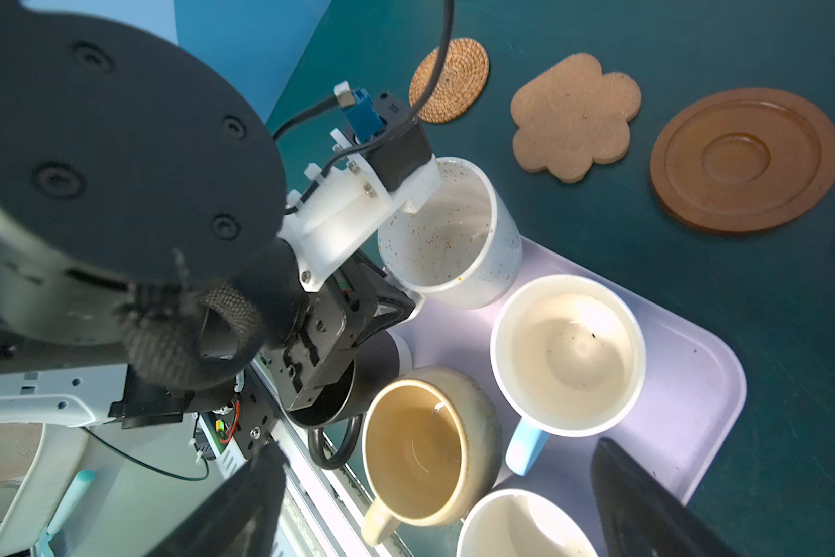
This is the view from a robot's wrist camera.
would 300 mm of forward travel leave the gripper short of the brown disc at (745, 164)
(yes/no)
no
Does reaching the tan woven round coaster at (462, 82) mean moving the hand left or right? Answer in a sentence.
The tan woven round coaster at (462, 82) lies to the gripper's right.
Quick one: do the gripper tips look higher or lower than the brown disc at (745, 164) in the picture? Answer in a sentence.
In the picture, the gripper tips appear lower than the brown disc at (745, 164).
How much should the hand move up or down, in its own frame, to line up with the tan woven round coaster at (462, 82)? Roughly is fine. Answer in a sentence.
The gripper's vertical error to the tan woven round coaster at (462, 82), expressed in its own frame, is 88 mm up.
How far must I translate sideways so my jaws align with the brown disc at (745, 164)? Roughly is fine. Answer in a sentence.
The lateral move that lines the hand up with the brown disc at (745, 164) is 241 mm to the right.
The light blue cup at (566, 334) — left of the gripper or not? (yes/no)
no
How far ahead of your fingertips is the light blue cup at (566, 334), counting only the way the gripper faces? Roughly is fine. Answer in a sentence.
The light blue cup at (566, 334) lies ahead of the gripper tips, along the gripper axis, by 165 mm.
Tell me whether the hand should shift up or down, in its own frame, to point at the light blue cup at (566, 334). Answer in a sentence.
To aim directly at the light blue cup at (566, 334), the end effector must shift, in its own frame, down.
